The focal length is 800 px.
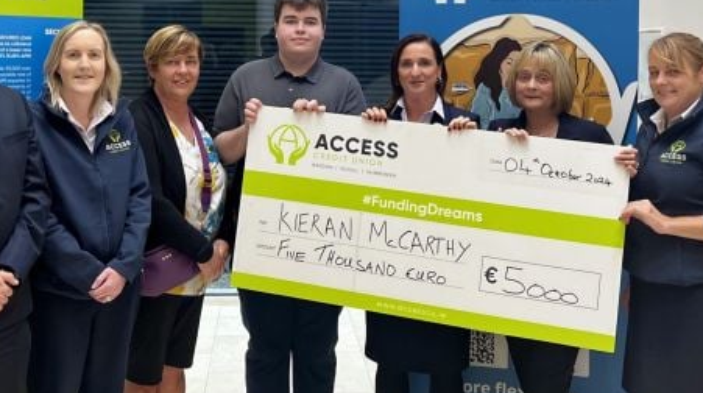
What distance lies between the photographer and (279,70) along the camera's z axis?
2.75m

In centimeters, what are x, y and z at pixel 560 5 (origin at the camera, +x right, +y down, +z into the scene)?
(70, -64, 279)

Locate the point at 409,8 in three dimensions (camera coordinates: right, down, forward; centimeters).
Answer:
(20, -66, 288)

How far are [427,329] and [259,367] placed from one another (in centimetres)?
63

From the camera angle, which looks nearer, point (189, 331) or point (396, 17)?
point (189, 331)

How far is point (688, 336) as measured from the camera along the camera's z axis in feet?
7.76

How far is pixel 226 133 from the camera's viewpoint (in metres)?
2.70

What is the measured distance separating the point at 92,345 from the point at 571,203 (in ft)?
4.75

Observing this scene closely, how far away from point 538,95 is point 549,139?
170 millimetres

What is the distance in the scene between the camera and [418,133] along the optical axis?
2.51 m

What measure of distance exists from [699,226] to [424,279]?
30.4 inches

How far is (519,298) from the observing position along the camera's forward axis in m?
2.44

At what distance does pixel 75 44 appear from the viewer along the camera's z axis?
2234 mm

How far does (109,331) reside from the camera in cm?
228

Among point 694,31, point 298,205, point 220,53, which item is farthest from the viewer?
point 220,53

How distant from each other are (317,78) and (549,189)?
868 millimetres

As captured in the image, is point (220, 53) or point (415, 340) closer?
point (415, 340)

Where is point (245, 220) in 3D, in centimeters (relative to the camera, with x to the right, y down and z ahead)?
(-35, 8, 263)

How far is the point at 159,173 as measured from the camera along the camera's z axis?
2469 millimetres

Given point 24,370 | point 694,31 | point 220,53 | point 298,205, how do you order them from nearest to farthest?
point 24,370 → point 298,205 → point 694,31 → point 220,53

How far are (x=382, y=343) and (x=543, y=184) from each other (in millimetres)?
727

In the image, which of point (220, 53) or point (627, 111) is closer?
point (627, 111)

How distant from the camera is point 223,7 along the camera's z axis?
5522mm
